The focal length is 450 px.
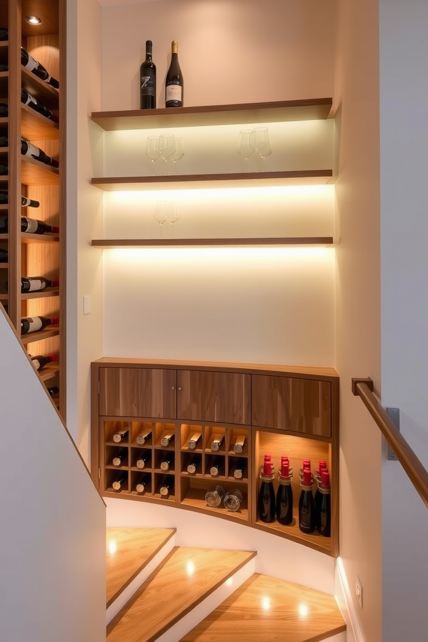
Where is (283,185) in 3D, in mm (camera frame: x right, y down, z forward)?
(378, -738, 2452)

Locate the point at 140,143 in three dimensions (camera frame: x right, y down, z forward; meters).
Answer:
(-0.43, -1.04, 2.62)

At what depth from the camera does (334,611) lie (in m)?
2.20

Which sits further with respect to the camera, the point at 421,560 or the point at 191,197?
the point at 191,197

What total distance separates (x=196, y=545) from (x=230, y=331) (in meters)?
1.21

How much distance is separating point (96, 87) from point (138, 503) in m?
2.40

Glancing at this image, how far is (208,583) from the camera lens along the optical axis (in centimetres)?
225

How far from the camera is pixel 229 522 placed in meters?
2.54

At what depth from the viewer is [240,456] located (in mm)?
2488

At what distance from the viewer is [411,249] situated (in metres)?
1.41

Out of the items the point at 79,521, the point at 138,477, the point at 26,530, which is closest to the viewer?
the point at 26,530

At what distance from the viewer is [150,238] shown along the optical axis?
2637mm

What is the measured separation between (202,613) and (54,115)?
2.72 meters

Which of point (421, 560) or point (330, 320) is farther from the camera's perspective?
point (330, 320)

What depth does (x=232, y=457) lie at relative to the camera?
2.62m

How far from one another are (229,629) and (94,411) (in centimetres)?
124

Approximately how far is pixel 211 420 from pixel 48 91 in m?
1.99

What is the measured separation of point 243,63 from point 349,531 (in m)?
2.44

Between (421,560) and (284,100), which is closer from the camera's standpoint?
(421,560)

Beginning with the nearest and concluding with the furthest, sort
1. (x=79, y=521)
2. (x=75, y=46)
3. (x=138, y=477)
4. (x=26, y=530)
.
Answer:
(x=26, y=530)
(x=79, y=521)
(x=75, y=46)
(x=138, y=477)

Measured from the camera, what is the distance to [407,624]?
142 centimetres

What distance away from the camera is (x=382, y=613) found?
4.67ft

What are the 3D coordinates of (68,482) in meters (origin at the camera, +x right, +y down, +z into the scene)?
(-0.38, 0.43, 1.21)
